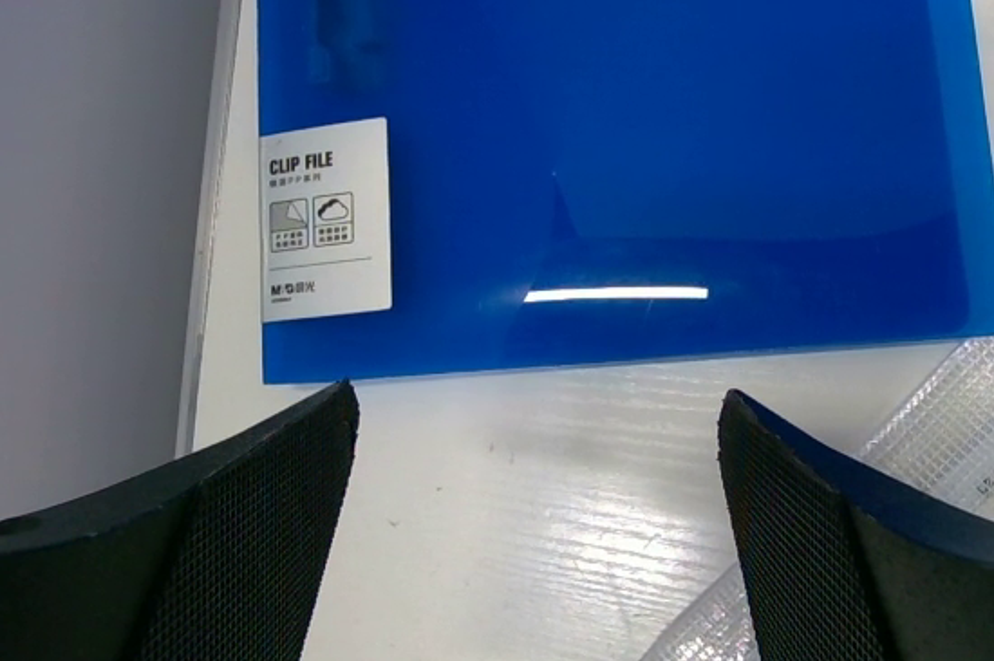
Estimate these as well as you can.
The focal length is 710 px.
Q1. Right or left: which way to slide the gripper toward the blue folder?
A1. right

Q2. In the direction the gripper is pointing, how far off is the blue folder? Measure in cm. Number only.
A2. 12.3

